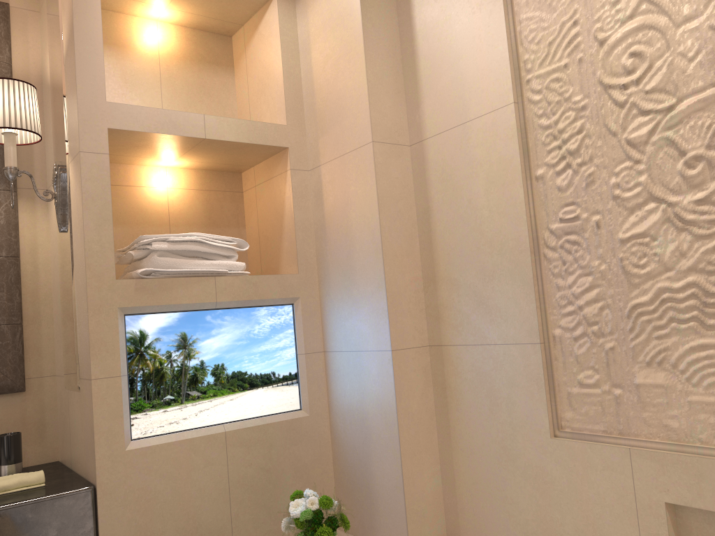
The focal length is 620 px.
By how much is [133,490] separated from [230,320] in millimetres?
560

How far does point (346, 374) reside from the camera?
6.68 feet

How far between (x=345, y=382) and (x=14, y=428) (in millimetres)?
1082

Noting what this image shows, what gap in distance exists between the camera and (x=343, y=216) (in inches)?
79.9

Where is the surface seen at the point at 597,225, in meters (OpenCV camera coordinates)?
(0.57, -0.10, 1.48)

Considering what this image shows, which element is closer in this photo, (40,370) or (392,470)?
(392,470)

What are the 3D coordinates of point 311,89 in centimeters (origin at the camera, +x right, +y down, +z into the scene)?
(-16, -63, 218)

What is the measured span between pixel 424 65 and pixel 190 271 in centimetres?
96

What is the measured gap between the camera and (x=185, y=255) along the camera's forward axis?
1947 millimetres

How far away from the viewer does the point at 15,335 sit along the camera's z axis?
200cm

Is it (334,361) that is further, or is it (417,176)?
(334,361)

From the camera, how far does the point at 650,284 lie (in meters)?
1.38

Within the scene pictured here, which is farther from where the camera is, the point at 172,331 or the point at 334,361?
the point at 334,361

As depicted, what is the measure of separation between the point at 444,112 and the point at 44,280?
144 centimetres

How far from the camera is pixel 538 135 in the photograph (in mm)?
1617

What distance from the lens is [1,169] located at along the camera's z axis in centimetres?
203

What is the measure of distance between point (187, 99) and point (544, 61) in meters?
1.37

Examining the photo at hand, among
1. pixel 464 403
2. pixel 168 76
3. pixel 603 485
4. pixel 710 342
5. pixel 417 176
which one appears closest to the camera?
pixel 710 342

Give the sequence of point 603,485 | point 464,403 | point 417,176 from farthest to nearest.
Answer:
point 417,176 > point 464,403 > point 603,485

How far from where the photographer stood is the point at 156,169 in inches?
88.8

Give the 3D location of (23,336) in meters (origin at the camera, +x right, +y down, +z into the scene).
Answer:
(-1.10, 0.23, 2.05)

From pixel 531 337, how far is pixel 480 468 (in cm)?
43

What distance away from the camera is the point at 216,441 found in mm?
1883
